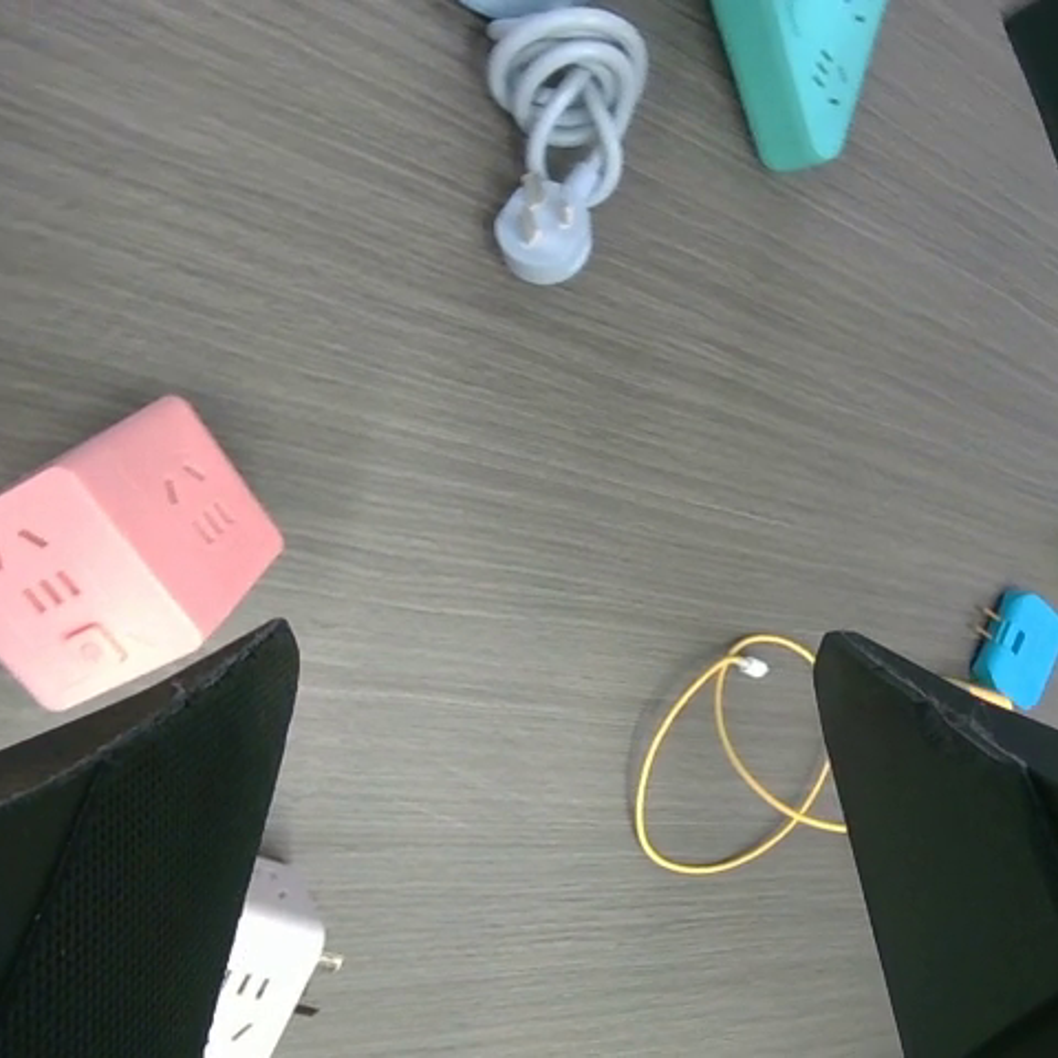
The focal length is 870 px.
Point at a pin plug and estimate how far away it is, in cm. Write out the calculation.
Pixel: (545, 219)
Endpoints: (538, 174), (547, 284)
Span in pixels = √((547 − 538)² + (284 − 174)²) = 110 px
Real span ≈ 4.1 cm
Distance = focal length × real span / span in pixels = 870 × 4.1 / 110 = 32.4 cm
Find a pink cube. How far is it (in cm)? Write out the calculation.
Pixel: (93, 574)
Endpoints: (46, 465), (165, 664)
Span in pixels = √((165 − 46)² + (664 − 465)²) = 232 px
Real span ≈ 5.9 cm
Distance = focal length × real span / span in pixels = 870 × 5.9 / 232 = 22.1 cm
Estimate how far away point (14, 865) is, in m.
0.072
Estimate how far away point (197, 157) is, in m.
0.289
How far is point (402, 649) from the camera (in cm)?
34.2
